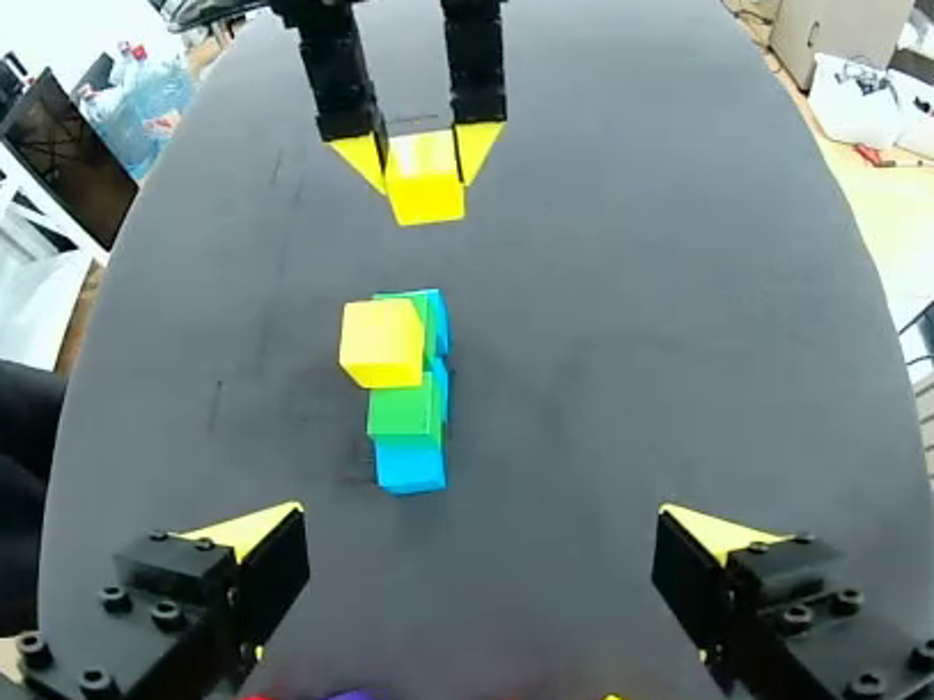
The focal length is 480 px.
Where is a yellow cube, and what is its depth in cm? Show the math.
Location: (382, 336)
Edges: (382, 301), (382, 386)
Span in pixels = 386 − 301 = 85 px
Physical span ≈ 3.7 cm
Distance = focal length × physical span ÷ span in pixels = 480 × 3.7 ÷ 85 = 20.9 cm
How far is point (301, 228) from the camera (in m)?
0.35
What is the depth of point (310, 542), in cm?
24.9
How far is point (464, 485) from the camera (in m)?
0.26
